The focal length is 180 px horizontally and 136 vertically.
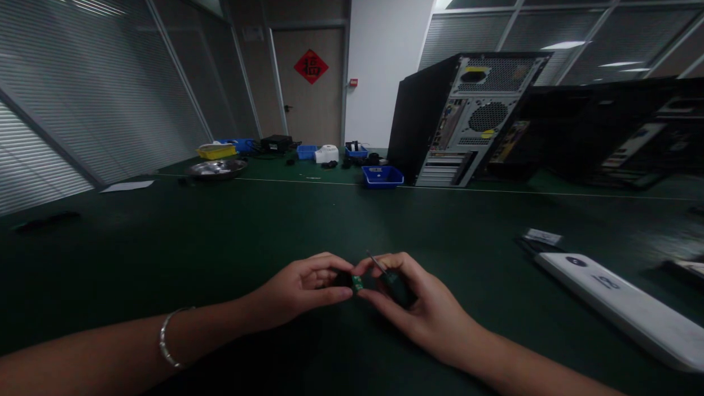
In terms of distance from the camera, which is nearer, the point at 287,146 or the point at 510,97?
the point at 510,97

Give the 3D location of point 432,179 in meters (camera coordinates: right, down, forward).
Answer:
(0.259, -0.083, 0.592)

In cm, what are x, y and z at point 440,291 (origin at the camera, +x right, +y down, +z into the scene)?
(8.0, 11.2, 17.8)

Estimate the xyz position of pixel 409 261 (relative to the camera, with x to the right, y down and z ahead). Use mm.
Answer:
(58, 86, 194)

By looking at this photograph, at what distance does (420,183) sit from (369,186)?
0.547 ft

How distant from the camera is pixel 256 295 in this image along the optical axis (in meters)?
0.187

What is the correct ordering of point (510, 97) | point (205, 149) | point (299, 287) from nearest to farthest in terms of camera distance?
point (299, 287) < point (510, 97) < point (205, 149)

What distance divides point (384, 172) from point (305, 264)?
500mm

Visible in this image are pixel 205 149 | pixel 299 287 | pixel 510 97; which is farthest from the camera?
pixel 205 149

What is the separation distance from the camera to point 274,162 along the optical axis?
0.797m

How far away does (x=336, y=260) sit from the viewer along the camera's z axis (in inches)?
8.93

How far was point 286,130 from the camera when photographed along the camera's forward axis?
3040 mm

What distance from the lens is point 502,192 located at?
604 mm

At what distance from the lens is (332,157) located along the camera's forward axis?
78.6 centimetres

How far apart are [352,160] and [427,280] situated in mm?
679

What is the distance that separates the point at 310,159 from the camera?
830 millimetres

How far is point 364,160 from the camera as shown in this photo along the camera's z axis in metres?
0.774

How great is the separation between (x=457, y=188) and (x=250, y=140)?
3.571 ft

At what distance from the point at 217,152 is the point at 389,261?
40.40 inches

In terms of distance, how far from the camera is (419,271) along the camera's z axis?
0.190 meters

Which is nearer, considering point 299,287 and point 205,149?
point 299,287

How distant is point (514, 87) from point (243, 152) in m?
1.066
